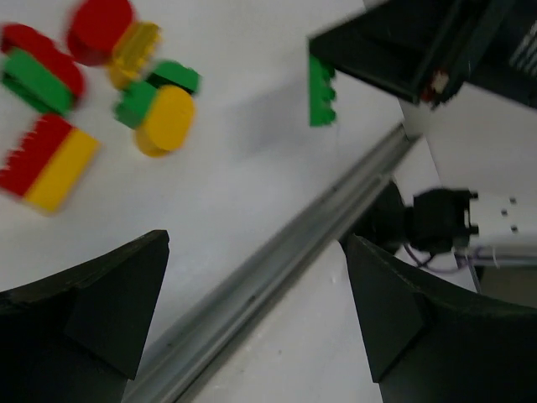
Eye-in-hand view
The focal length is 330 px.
If this photo were mirrored left-to-right, would the green lego at column 323, row 115 then appear to the left of the green brick at column 131, row 111?
Answer:
yes
If you push the green brick at column 131, row 111 toward the centre of the photo, on which side of it are you, left or right?
Answer:
left
